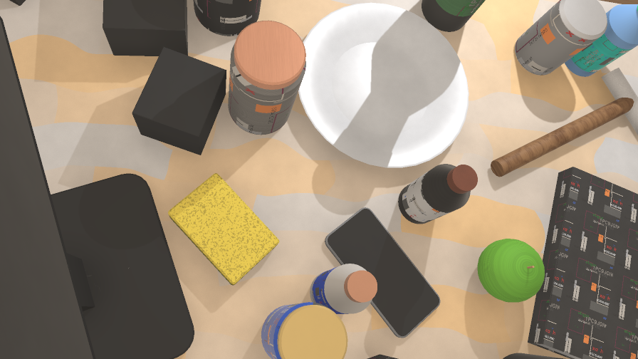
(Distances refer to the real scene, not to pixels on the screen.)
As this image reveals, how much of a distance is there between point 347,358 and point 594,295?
0.335 metres

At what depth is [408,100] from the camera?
2.214ft

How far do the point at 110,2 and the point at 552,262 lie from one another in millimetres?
644

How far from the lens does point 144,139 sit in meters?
0.588

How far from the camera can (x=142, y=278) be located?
53.6 centimetres

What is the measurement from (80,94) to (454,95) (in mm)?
496

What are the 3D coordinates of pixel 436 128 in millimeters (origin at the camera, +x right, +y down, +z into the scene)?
(164, -71, 662)

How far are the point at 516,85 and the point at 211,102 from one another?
0.464 metres

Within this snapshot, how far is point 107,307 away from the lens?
52.1 centimetres

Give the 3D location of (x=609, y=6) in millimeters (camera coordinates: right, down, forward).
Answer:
(495, -295, 810)

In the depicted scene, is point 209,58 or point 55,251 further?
point 209,58

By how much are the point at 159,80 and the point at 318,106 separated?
203 millimetres

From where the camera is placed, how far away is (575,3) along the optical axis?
646mm

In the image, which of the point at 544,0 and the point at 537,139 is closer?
the point at 537,139

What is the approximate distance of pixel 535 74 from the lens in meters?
0.738

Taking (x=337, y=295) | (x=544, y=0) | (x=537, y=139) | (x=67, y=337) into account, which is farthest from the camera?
(x=544, y=0)

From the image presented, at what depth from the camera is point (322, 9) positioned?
0.691 meters

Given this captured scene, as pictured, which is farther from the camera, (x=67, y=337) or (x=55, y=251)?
(x=55, y=251)

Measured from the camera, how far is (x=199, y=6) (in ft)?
1.989

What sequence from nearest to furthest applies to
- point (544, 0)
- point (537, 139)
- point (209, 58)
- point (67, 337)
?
point (67, 337) < point (209, 58) < point (537, 139) < point (544, 0)

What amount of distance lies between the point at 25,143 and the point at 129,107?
0.186 meters

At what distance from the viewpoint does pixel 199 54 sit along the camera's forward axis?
63.4 cm

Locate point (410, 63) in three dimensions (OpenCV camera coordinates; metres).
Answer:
(0.133, -0.168, 0.692)
